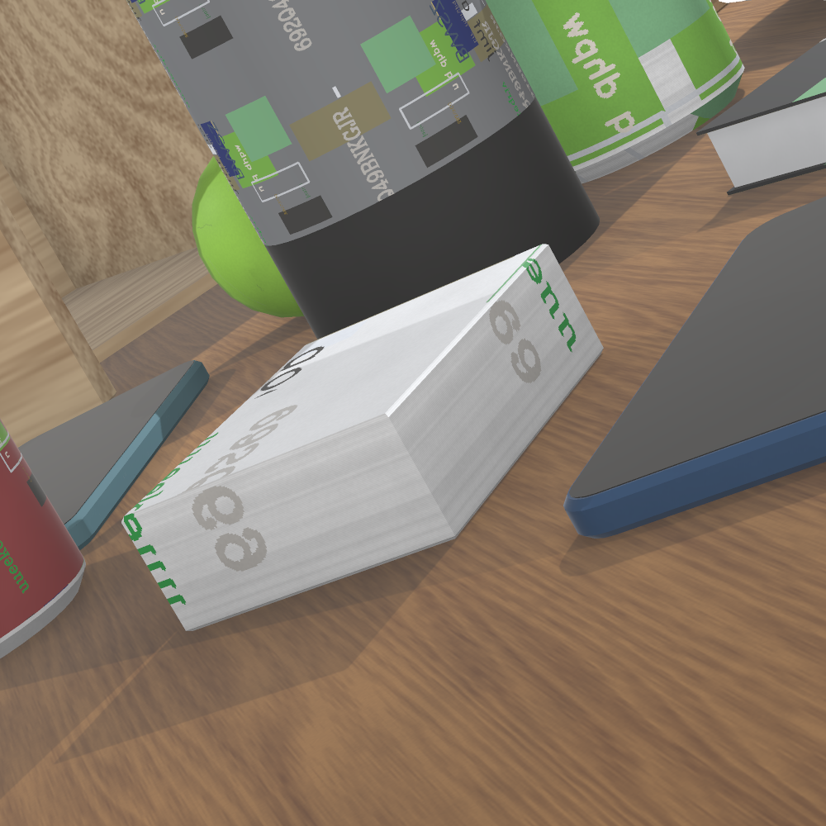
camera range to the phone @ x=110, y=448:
26.8 in
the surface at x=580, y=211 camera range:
25.5 in
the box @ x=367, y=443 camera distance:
17.5 in
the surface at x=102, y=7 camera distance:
39.6 in
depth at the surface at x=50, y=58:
41.6 in
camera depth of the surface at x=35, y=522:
21.9 in
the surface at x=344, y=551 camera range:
18.0 in
